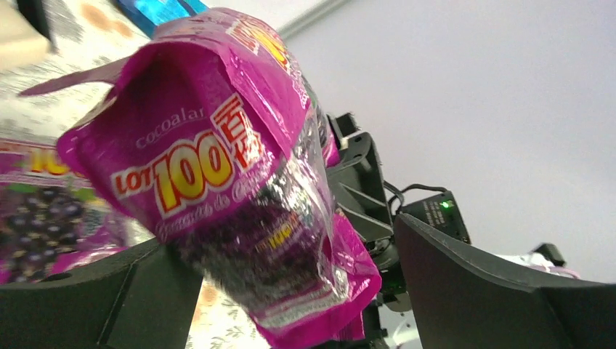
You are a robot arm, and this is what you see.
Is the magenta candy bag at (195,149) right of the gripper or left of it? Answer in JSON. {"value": "left"}
